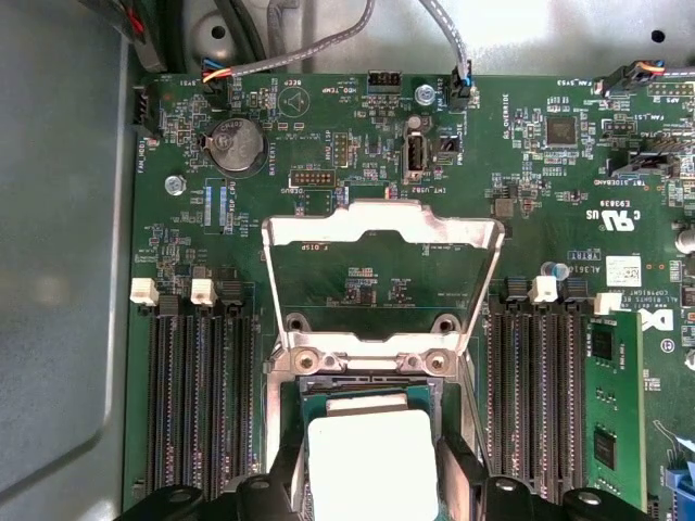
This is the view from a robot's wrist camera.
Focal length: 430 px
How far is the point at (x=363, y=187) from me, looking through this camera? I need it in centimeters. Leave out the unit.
16.2
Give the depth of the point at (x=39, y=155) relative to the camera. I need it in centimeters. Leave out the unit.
11.8
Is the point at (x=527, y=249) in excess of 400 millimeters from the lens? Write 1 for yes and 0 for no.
0
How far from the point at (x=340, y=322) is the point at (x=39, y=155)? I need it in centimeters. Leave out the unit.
10.6
